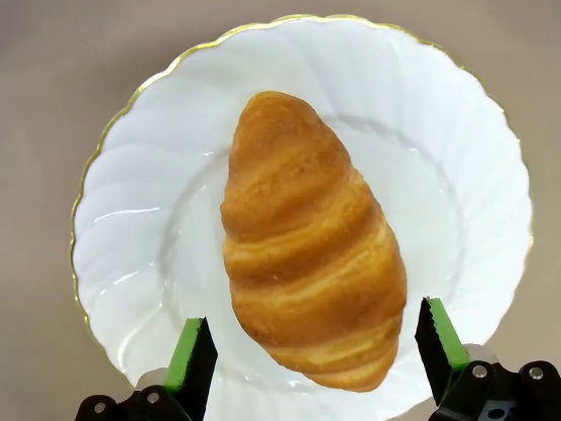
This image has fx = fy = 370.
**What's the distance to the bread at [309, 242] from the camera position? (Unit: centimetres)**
11.8

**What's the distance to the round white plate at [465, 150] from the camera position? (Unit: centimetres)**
14.7

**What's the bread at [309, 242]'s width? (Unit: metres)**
0.062

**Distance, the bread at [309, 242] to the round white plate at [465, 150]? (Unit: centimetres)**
8.7

